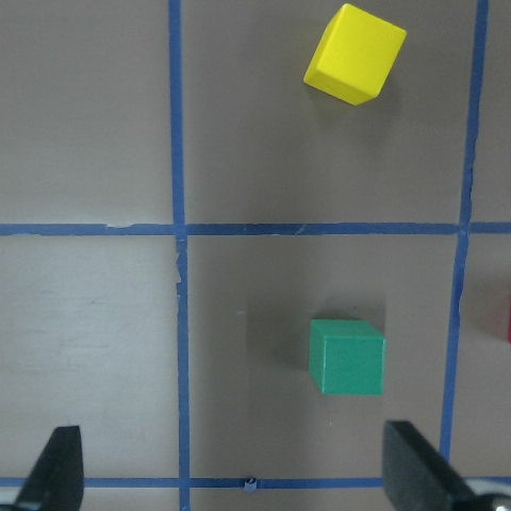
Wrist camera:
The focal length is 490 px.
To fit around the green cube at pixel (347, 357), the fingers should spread 59 millimetres.
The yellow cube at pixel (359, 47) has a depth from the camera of 349 millimetres.
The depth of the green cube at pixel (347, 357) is 385 millimetres.
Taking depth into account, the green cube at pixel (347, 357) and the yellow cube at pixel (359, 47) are 229 millimetres apart.
